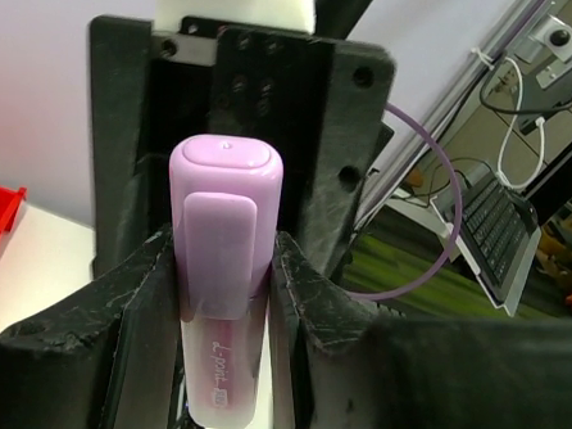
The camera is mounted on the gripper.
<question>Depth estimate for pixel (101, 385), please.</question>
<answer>It's about 6.7 centimeters away.</answer>
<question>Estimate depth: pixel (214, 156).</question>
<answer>About 10.2 centimeters.</answer>
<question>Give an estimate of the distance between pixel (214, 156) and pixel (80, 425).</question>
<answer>Straight line: 5.7 centimeters.</answer>
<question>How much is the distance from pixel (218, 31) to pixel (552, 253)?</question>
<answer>Straight line: 504.0 centimeters.</answer>
